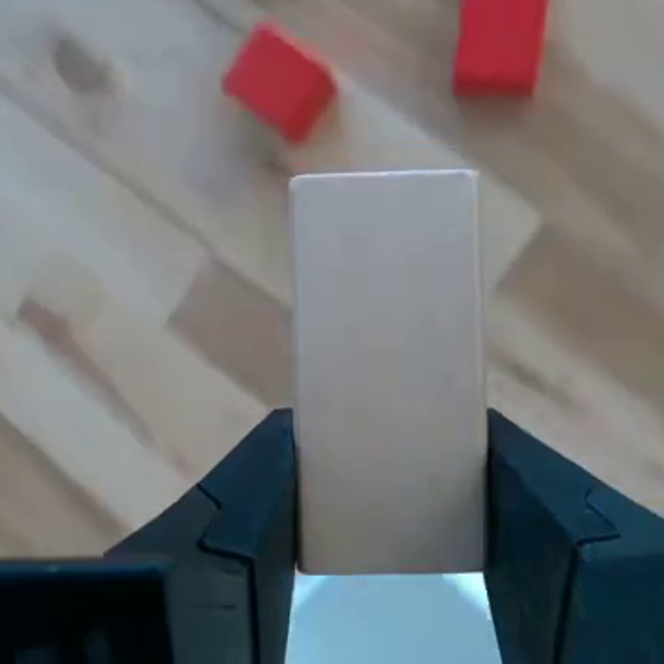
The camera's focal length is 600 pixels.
**Width of the red block located at 279,82 please. Report lengths in centimetres. Roughly is fine. Write numbers in words.**
four centimetres

**Could you estimate how far the red block located at 279,82 is from the camera (centimetres)? Roughly is fine. Write numbers in words.**
twenty-two centimetres

